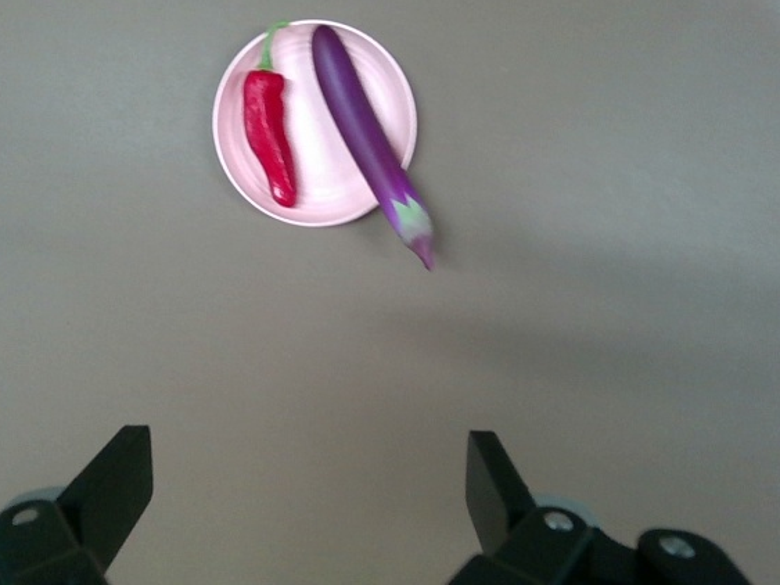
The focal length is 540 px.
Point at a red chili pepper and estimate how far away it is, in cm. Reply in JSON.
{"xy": [263, 85], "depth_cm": 50.9}
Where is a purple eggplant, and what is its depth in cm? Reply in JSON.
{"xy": [347, 100], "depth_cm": 49.9}
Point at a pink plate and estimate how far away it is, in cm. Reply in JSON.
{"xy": [334, 196], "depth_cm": 55.3}
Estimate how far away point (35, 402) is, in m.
0.61
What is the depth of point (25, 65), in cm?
55.1
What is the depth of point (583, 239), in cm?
56.2
